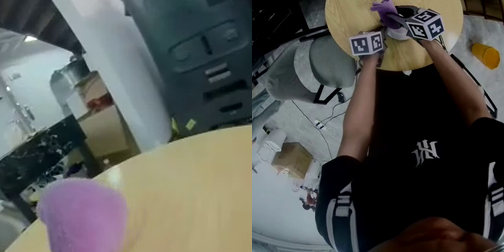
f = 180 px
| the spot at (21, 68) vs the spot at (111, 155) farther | the spot at (21, 68) |
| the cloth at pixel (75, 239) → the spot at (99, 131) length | 99.2 cm |
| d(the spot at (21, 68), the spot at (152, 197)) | 392.2 cm |
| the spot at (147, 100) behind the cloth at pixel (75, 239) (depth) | 99.2 cm |
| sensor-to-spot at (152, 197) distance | 23.3 cm |
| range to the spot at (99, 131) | 106.4 cm |
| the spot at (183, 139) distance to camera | 35.3 cm |
